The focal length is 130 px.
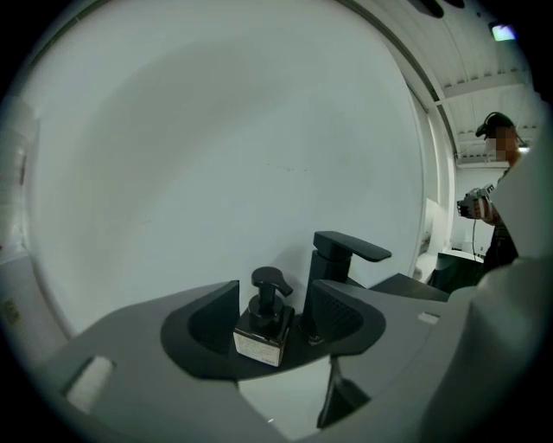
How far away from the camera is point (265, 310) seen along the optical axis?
0.470 ft

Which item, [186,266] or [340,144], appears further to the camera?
[340,144]

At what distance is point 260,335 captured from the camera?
128mm

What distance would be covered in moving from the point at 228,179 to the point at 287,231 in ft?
0.384

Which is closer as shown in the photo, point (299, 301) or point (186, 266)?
point (186, 266)

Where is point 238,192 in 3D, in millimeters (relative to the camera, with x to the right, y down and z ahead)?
(-53, -39, 176)

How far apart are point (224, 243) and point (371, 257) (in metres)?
0.179

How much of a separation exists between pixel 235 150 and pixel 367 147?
0.288 meters

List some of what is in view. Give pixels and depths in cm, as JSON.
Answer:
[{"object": "black pump bottle", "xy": [263, 327], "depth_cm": 13.8}, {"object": "black faucet", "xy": [340, 260], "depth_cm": 15.0}]

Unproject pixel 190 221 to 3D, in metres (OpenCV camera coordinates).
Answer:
(-0.119, 0.002, 0.161)

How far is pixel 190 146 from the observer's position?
0.483 ft

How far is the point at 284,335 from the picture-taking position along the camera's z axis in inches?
5.25

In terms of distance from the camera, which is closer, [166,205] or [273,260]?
[166,205]

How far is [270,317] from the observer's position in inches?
5.53

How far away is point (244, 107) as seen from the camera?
0.525 feet

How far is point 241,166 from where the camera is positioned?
0.173m

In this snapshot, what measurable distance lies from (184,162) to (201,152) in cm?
2.7

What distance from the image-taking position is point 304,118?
19.0 cm
